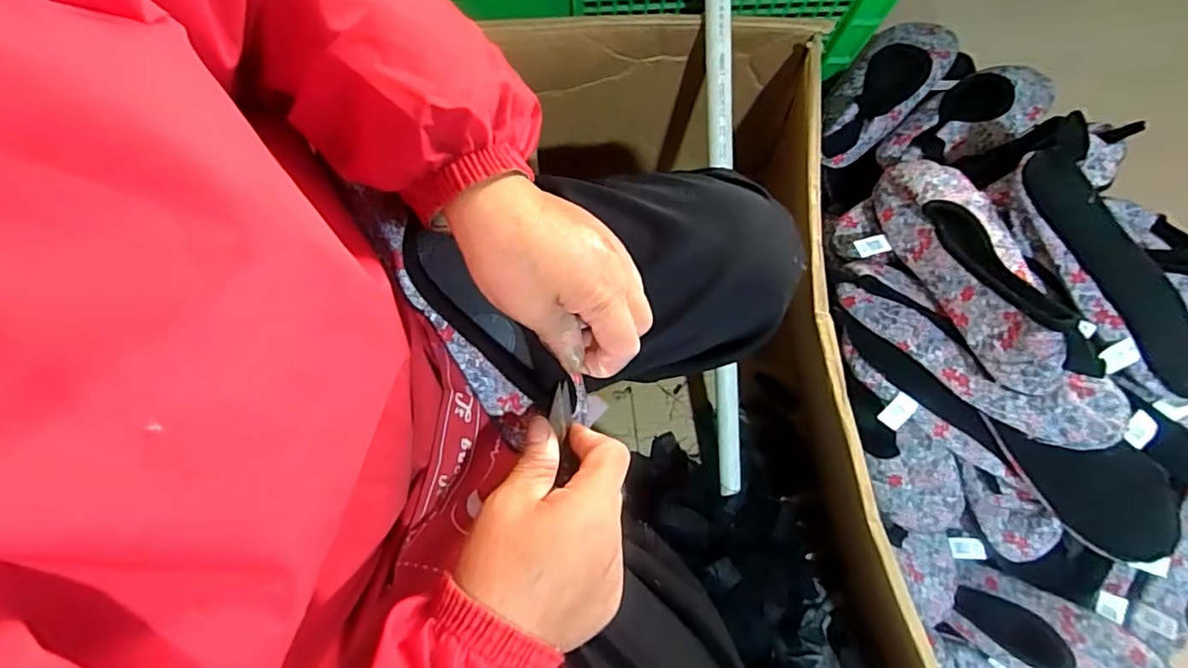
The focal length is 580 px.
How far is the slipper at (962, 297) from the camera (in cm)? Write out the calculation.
Edges: (890, 166), (1058, 378)
Actual span parallel to the image plane: about 25.6 cm
Apparent span = sqrt((1058 - 890)^2 + (378 - 166)^2) = 270 px
Depth = focal length * actual span / apparent span = 580 * 25.6 / 270 = 55.0 cm
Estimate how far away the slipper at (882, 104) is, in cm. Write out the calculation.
Edges: (951, 30), (821, 164)
Actual span parallel to the image plane: about 22.2 cm
Apparent span = sqrt((951 - 821)^2 + (164 - 30)^2) = 187 px
Depth = focal length * actual span / apparent span = 580 * 22.2 / 187 = 68.9 cm
